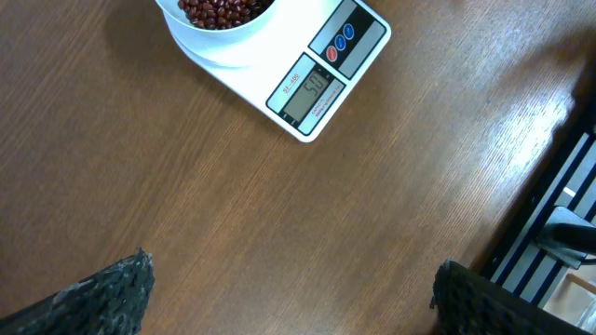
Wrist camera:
* **lateral and vertical end effector move to the scale at x=292, y=68 (metres):** left 0.006, then up 0.028
* **the red button at x=331, y=51 left-right relation to gripper:** right
* **forward distance from the fingertips along the tool axis to the scale at x=292, y=68 (metres):** 0.249
* **the red button at x=331, y=51 offset above or below gripper aim (wrist camera) (metres):** up 0.043
